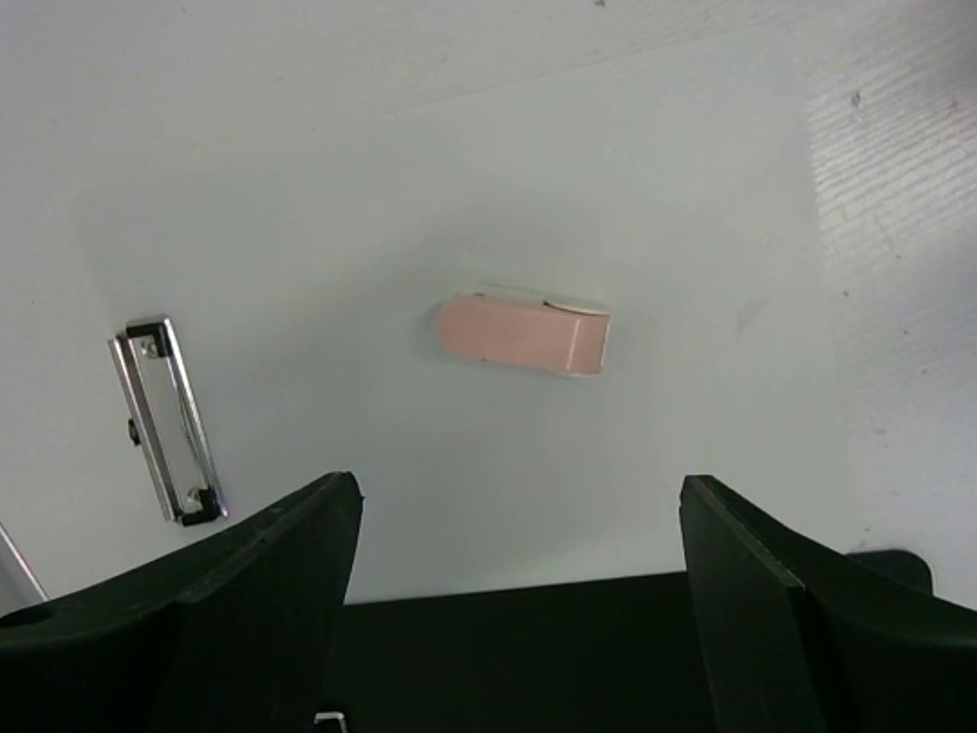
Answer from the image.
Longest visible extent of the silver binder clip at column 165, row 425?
about 9.4 cm
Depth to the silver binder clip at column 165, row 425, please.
about 32.2 cm
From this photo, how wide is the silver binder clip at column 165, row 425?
about 3.1 cm
